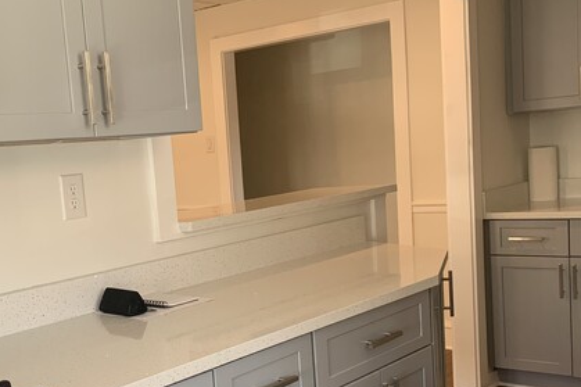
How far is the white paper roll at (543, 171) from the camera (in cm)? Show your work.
Edges: (543, 146), (543, 203)
Physical size ≈ 30.5 cm
Apparent size = 203 - 146 = 57 px
Focal length ≈ 820 px
Distance from the camera = focal length · physical size / apparent size = 820 · 30.5 / 57 = 438.8 cm
